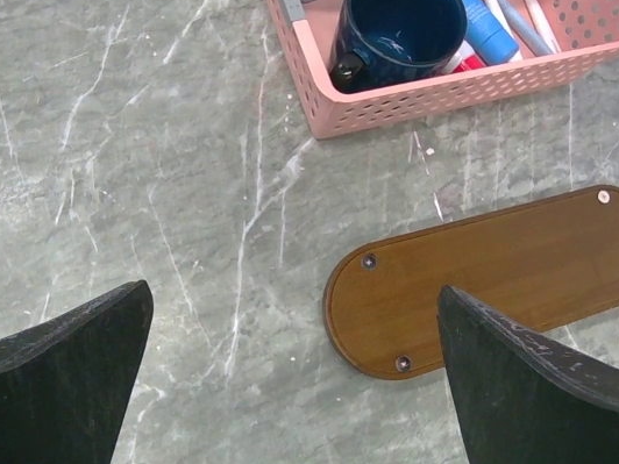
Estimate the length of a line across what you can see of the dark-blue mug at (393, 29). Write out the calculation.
Physical size ~ 8.9 cm
Edge pixels: (340, 19), (461, 43)
Size in pixels = sqrt((461 - 340)**2 + (43 - 19)**2) = 123 px
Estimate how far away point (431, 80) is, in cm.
34.7
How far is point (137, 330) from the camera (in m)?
0.140
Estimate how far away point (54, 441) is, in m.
0.095
